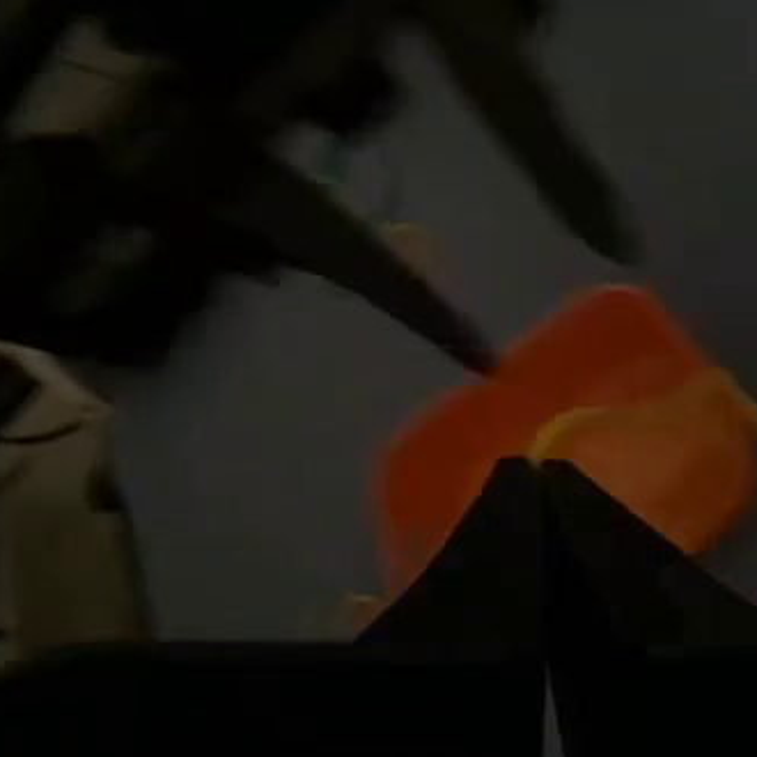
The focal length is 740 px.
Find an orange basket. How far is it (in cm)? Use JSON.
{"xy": [604, 395], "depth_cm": 34.5}
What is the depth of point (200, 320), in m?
0.571
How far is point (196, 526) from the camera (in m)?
0.505
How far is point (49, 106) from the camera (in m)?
0.904
